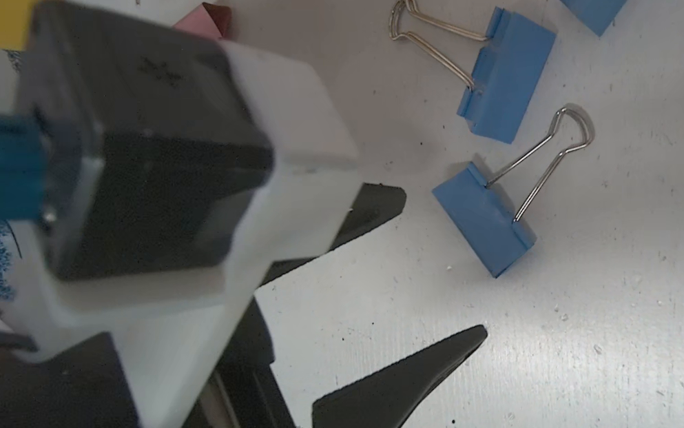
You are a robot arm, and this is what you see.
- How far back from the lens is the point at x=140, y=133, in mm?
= 73
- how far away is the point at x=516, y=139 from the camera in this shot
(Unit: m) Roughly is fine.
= 0.20
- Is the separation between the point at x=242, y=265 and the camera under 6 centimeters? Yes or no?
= no
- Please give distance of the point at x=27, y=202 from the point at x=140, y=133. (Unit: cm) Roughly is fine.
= 2
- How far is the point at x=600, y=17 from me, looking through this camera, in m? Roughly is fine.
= 0.16
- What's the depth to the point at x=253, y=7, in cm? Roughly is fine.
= 32
